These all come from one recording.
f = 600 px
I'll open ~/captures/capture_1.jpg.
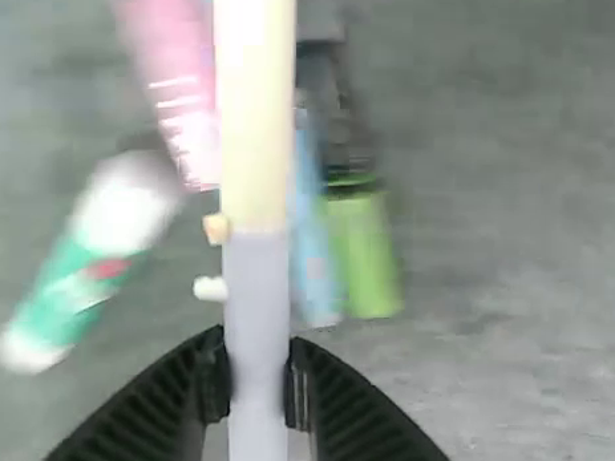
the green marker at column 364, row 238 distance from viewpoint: 0.168 meters
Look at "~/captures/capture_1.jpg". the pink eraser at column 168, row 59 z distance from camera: 0.143 meters
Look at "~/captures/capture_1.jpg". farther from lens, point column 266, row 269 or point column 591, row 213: point column 591, row 213
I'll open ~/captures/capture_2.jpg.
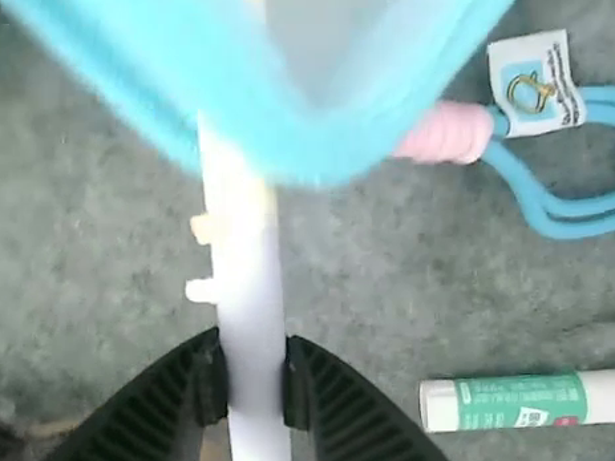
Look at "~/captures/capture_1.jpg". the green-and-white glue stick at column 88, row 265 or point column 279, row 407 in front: point column 279, row 407
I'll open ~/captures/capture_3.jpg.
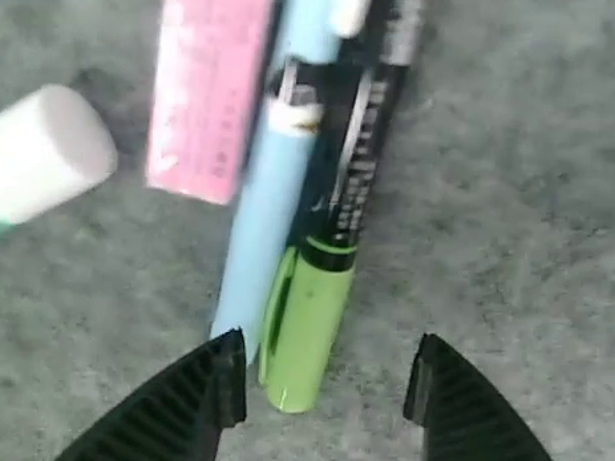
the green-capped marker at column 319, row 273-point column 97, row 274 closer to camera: the green-capped marker at column 319, row 273
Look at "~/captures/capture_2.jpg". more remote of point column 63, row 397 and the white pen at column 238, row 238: point column 63, row 397
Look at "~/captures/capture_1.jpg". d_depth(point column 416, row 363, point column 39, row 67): 0.037 meters
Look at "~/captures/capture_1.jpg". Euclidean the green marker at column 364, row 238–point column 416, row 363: 0.056 meters
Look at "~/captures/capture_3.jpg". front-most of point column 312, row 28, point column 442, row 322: point column 312, row 28
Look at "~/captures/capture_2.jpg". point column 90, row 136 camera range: 0.199 meters
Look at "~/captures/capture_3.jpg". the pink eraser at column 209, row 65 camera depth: 0.103 meters
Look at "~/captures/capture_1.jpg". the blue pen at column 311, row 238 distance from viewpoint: 0.170 meters
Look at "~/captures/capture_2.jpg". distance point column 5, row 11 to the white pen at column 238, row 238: 0.123 meters
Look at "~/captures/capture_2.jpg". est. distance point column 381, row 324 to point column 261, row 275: 0.120 meters
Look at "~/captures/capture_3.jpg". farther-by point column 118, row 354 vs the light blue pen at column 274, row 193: 0.037 meters
